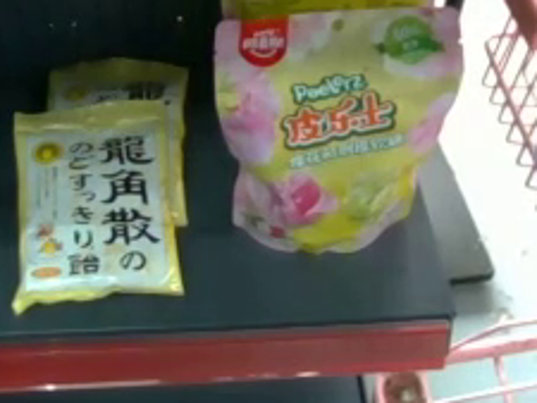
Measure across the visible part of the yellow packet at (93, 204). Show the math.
Physical size ≈ 12.1 cm
Opposite edges: (20, 212), (165, 198)
Size in the image = √((165 - 20)² + (212 - 198)²) = 146 px
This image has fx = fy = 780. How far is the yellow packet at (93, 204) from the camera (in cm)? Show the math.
Distance from the camera = focal length · physical size / size in the image = 780 · 12.1 / 146 = 64.6 cm
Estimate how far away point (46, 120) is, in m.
0.689
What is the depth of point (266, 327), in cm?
60.6
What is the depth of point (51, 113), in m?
0.694
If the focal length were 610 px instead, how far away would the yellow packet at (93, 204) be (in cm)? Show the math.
Distance from the camera = focal length · physical size / size in the image = 610 · 12.1 / 146 = 50.6 cm
